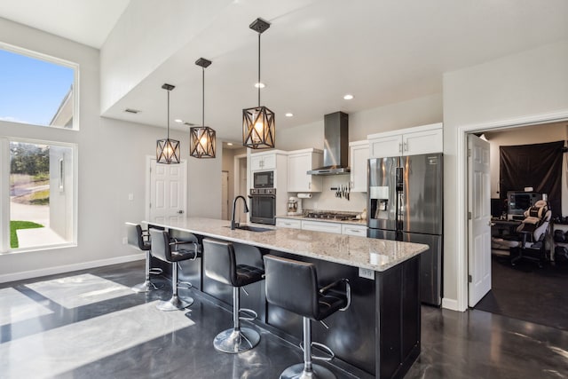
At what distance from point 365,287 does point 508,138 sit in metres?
6.51

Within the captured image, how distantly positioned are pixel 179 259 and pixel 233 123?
3197 millimetres

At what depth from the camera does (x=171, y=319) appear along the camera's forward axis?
2.89 meters

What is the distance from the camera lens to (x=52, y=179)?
4578 millimetres

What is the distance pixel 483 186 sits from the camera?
3494 mm

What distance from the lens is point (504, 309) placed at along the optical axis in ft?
10.2

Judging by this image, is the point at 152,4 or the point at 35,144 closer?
the point at 152,4

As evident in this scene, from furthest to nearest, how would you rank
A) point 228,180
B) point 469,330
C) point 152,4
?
point 228,180
point 152,4
point 469,330

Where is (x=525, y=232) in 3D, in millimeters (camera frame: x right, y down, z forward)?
(4298, 773, 4984)

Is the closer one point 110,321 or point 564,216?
point 110,321

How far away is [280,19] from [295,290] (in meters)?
2.00

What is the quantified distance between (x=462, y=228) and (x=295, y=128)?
3.67m

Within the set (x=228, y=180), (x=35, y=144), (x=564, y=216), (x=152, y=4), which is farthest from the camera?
(x=228, y=180)

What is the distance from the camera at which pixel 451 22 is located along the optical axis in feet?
7.38

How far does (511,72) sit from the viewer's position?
2.81 meters

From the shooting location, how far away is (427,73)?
10.5 feet

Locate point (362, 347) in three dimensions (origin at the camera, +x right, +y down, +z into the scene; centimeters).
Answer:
(53, 107, 190)

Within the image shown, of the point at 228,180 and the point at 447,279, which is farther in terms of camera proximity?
the point at 228,180

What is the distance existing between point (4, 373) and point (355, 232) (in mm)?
3649

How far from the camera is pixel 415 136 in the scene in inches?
135

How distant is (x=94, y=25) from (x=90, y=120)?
1495 mm

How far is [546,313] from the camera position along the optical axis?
2.99 meters

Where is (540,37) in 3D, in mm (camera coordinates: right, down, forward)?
(2292, -1354, 2502)
